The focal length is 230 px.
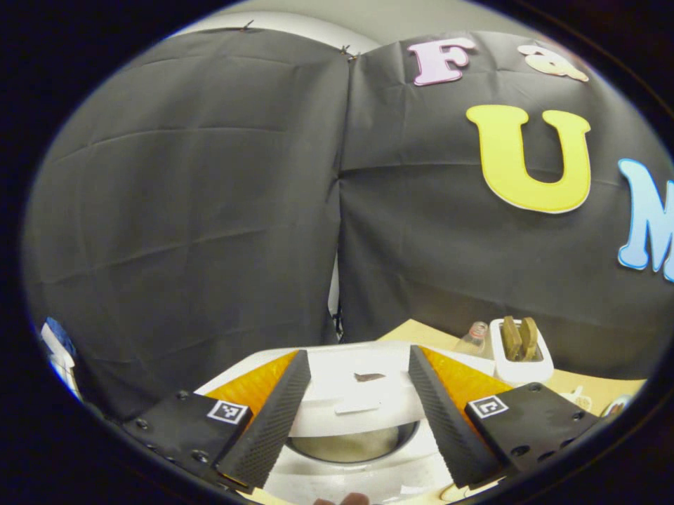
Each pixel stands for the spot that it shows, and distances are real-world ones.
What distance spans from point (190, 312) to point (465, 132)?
849 mm

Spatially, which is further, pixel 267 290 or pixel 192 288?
pixel 267 290

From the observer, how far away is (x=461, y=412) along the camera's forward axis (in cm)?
5.8

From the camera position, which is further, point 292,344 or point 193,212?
point 292,344

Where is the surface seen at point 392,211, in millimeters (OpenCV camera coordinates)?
(147, -124, 571)

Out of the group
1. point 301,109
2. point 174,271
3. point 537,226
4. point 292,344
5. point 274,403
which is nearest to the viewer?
point 274,403

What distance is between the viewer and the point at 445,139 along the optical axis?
420 millimetres

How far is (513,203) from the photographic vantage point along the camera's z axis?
0.338 metres

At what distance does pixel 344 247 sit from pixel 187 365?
0.689 m

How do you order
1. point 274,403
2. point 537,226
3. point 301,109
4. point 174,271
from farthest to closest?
point 301,109
point 174,271
point 537,226
point 274,403

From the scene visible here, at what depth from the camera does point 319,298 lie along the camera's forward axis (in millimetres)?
685

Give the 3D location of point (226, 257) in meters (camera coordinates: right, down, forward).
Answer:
(-0.285, 0.014, 0.527)

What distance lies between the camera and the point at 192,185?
44.1 cm

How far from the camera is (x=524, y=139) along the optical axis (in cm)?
27.4

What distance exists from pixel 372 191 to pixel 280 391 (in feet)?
1.971

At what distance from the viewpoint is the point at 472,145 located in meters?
0.374

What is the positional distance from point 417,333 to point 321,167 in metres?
0.587

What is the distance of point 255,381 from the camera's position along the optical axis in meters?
0.095

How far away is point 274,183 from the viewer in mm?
551

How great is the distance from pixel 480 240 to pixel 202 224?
0.648 m

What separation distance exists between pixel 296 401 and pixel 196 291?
0.525 m

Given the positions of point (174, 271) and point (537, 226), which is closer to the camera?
point (537, 226)

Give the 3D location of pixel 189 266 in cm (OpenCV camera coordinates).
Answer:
(-37.4, 3.9, 47.9)
